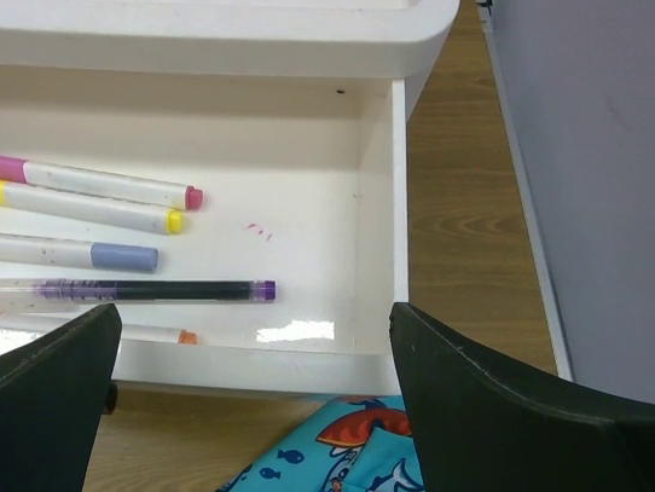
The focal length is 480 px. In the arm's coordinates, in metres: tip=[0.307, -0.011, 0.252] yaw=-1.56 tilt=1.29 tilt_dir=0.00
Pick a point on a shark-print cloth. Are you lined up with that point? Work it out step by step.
Shark-print cloth: pixel (342, 479)
Where the gripper would land if lowered straight down: (256, 404)
Offset right in the picture ≈ 0.062 m
Offset up in the picture ≈ -0.054 m
Picture right, in the arm's axes = (cos(yaw), sin(yaw)) = (cos(-1.56), sin(-1.56)) = (0.011, -1.000)
Picture up, in the arm's axes = (-sin(yaw), cos(yaw)) = (1.000, 0.011)
Move = offset right × picture right + offset up × picture up = 0.062 × (0.011, -1.000) + (-0.054) × (1.000, 0.011) = (-0.053, -0.063) m
Goal = tip + move = (0.307, -0.011) + (-0.053, -0.063) = (0.254, -0.074) m
Length of the move = √((-0.053)² + (-0.063)²) = 0.082 m
Lined up (within 0.02 m)? 0.082 ≥ 0.02, so no
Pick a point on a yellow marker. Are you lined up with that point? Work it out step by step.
Yellow marker: pixel (92, 208)
Where the gripper would land if lowered straight down: (256, 404)
Offset right in the picture ≈ -0.082 m
Offset up in the picture ≈ 0.076 m
Picture right, in the arm's axes = (cos(yaw), sin(yaw)) = (cos(-1.56), sin(-1.56)) = (0.011, -1.000)
Picture up, in the arm's axes = (-sin(yaw), cos(yaw)) = (1.000, 0.011)
Move = offset right × picture right + offset up × picture up = -0.082 × (0.011, -1.000) + 0.076 × (1.000, 0.011) = (0.075, 0.083) m
Goal = tip + move = (0.307, -0.011) + (0.075, 0.083) = (0.382, 0.072) m
Length of the move = √(0.075² + 0.083²) = 0.112 m
Lined up (within 0.02 m)? 0.112 ≥ 0.02, so no
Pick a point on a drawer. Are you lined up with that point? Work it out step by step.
Drawer: pixel (296, 160)
Where the gripper would land if lowered straight down: (256, 404)
Offset right in the picture ≈ 0.022 m
Offset up in the picture ≈ 0.109 m
Picture right, in the arm's axes = (cos(yaw), sin(yaw)) = (cos(-1.56), sin(-1.56)) = (0.011, -1.000)
Picture up, in the arm's axes = (-sin(yaw), cos(yaw)) = (1.000, 0.011)
Move = offset right × picture right + offset up × picture up = 0.022 × (0.011, -1.000) + 0.109 × (1.000, 0.011) = (0.109, -0.021) m
Goal = tip + move = (0.307, -0.011) + (0.109, -0.021) = (0.416, -0.032) m
Length of the move = √(0.109² + (-0.021)²) = 0.111 m
Lined up (within 0.02 m)? 0.111 ≥ 0.02, so no
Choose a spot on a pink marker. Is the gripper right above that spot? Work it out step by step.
Pink marker: pixel (79, 180)
Where the gripper would land if lowered straight down: (256, 404)
Offset right in the picture ≈ -0.090 m
Offset up in the picture ≈ 0.091 m
Picture right, in the arm's axes = (cos(yaw), sin(yaw)) = (cos(-1.56), sin(-1.56)) = (0.011, -1.000)
Picture up, in the arm's axes = (-sin(yaw), cos(yaw)) = (1.000, 0.011)
Move = offset right × picture right + offset up × picture up = -0.090 × (0.011, -1.000) + 0.091 × (1.000, 0.011) = (0.090, 0.091) m
Goal = tip + move = (0.307, -0.011) + (0.090, 0.091) = (0.397, 0.080) m
Length of the move = √(0.090² + 0.091²) = 0.128 m
Lined up (within 0.02 m)? 0.128 ≥ 0.02, so no
